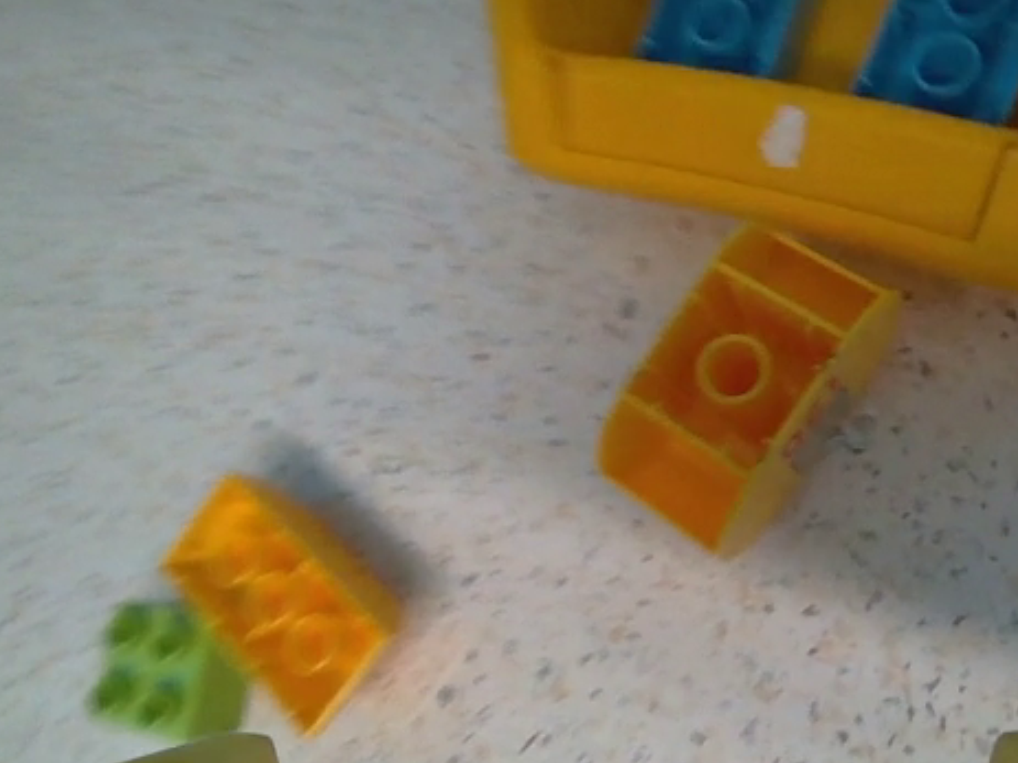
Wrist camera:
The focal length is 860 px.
The breadth of the small lime green brick seen at x=166, y=669 is about 3.7 centimetres.
Of the orange hollow-sided brick seen at x=744, y=388 and the orange flat brick seen at x=280, y=603, the one farther from the camera is the orange flat brick.
Measured point to point, the orange flat brick seen at x=280, y=603 and the orange hollow-sided brick seen at x=744, y=388 are 12.4 centimetres apart.
